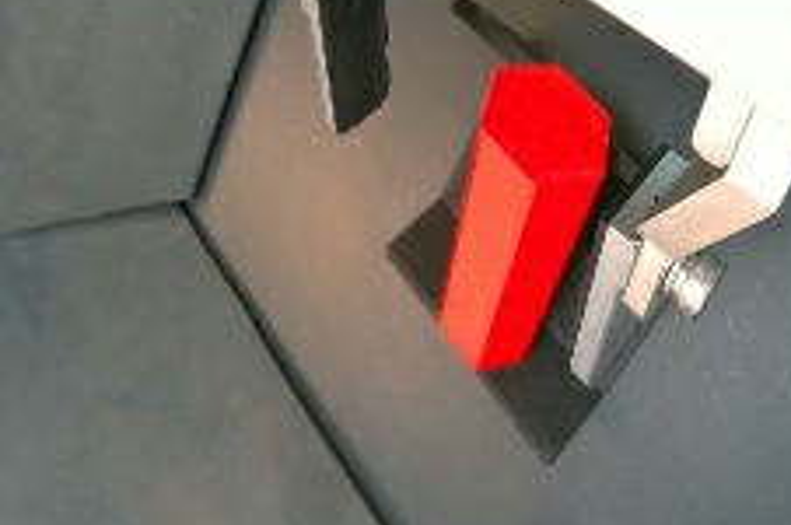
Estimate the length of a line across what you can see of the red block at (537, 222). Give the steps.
Physical size ≈ 4.5 cm
Edge pixels: (462, 206), (579, 232)
Size in pixels = √((579 - 462)² + (232 - 206)²) = 120 px
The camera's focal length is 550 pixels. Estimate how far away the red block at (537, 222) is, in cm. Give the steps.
Depth = focal length × physical size / size in pixels = 550 × 4.5 / 120 = 20.6 cm
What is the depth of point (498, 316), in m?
0.235
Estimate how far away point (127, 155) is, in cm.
39.7
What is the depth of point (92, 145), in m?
0.391
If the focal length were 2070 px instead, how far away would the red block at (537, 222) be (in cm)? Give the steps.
Depth = focal length × physical size / size in pixels = 2070 × 4.5 / 120 = 77.6 cm
